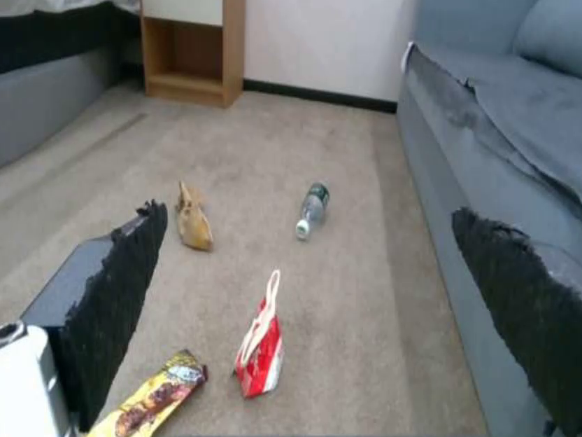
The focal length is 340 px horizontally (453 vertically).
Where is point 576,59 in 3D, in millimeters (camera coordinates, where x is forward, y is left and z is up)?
(1073, -884, 371)

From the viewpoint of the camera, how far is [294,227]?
914mm

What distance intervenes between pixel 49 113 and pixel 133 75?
800 mm

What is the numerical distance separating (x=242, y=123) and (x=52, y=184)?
2.455 feet

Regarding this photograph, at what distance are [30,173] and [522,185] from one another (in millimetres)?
1187

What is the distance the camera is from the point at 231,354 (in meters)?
0.596

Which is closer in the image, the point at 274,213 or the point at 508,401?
the point at 508,401

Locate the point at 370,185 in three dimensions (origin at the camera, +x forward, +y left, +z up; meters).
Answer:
(1.151, -0.266, 0.082)

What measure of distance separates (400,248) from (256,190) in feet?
1.427

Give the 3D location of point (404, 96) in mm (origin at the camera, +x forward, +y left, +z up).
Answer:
(1525, -506, 409)

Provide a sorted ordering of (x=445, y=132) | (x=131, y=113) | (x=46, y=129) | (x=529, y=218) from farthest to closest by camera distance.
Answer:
1. (x=131, y=113)
2. (x=46, y=129)
3. (x=445, y=132)
4. (x=529, y=218)

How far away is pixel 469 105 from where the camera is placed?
70.9 cm

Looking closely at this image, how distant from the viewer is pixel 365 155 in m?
1.356

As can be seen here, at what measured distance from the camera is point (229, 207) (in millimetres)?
952

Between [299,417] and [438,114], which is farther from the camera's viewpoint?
[438,114]

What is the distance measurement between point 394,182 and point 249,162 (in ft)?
1.661

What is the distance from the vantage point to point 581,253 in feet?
1.175

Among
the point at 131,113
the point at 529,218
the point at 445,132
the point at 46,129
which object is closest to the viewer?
the point at 529,218

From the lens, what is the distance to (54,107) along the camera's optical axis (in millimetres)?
1148

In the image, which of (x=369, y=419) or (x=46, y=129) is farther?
(x=46, y=129)

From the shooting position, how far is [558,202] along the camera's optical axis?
41.4 centimetres

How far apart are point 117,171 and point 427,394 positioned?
0.947 m

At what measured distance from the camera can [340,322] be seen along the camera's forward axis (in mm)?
684
